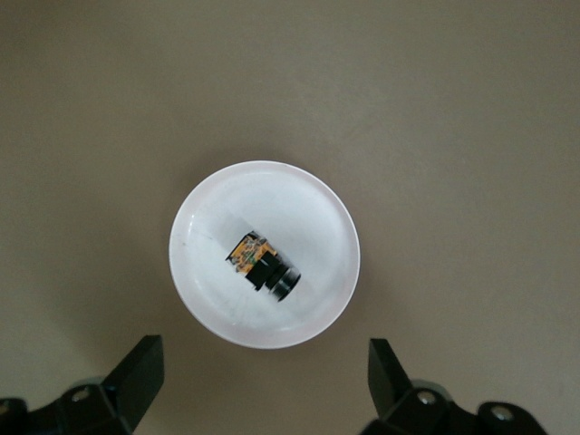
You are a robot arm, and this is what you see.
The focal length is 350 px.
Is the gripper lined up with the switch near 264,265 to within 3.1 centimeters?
Yes.
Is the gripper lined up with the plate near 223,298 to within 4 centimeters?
No.
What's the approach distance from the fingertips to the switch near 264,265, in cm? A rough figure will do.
It's 16 centimeters.
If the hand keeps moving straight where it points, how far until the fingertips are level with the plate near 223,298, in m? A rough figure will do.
0.19 meters in the pointing direction.
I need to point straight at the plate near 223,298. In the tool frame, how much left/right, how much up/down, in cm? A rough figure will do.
The gripper should go 6 centimeters to the left and 4 centimeters down.
